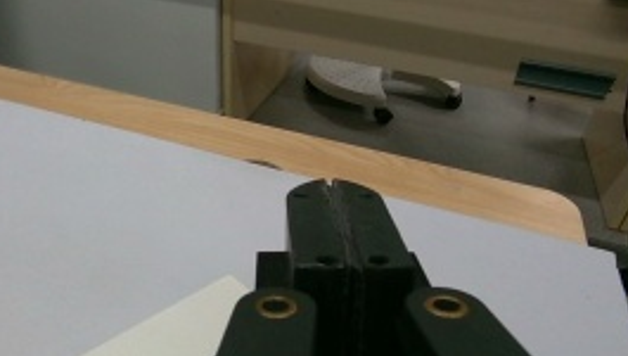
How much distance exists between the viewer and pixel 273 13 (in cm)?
139.0

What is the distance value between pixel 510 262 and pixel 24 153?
0.342 m

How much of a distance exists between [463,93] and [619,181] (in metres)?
0.738

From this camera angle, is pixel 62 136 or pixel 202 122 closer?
pixel 62 136

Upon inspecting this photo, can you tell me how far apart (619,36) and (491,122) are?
2.265 ft

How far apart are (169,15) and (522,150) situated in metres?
1.176

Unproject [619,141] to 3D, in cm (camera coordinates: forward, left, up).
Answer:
(147.7, -84.5, 10.1)

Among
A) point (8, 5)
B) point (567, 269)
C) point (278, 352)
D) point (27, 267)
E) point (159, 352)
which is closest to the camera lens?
point (278, 352)

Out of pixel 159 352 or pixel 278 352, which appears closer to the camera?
pixel 278 352

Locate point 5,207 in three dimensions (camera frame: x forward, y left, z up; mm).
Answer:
(312, 194, -19)

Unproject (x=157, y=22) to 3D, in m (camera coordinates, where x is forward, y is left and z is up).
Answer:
(1.461, 0.450, 0.445)

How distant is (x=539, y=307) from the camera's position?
287 mm

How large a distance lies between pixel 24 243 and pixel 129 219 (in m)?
0.060

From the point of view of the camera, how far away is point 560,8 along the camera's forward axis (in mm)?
1196

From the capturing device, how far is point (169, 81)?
5.085 ft

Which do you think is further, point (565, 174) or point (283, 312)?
point (565, 174)

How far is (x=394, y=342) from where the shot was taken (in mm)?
80

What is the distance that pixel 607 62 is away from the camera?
122.2cm

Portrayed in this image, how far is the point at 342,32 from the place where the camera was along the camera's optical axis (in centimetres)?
136.3

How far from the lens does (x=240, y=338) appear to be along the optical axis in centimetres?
6.4

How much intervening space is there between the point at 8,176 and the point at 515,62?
3.939 ft

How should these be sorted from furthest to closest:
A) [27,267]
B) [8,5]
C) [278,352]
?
[8,5] > [27,267] > [278,352]

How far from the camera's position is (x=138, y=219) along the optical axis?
0.316 metres
